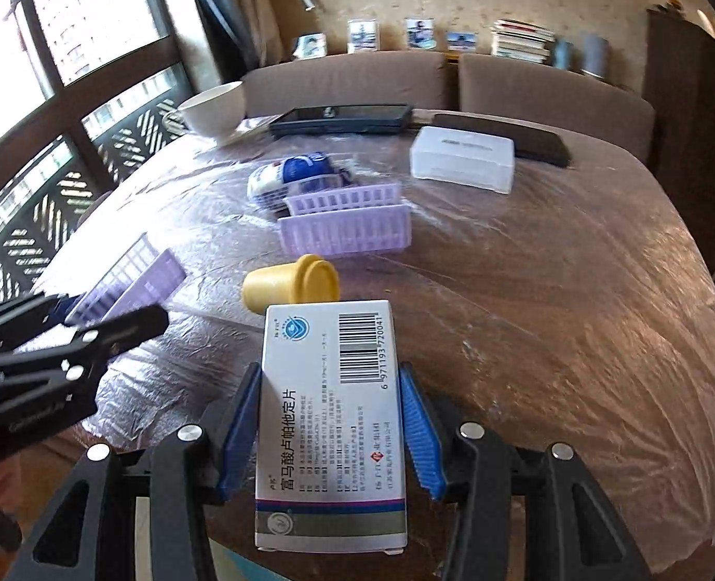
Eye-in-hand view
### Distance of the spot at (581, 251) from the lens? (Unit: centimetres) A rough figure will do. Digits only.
17

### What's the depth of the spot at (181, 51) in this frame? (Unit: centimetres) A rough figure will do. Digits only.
98

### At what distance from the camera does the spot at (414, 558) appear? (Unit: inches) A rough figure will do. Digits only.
3

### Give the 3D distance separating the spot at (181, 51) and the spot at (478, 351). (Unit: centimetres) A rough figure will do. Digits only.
164

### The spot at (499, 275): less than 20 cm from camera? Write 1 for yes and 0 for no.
1

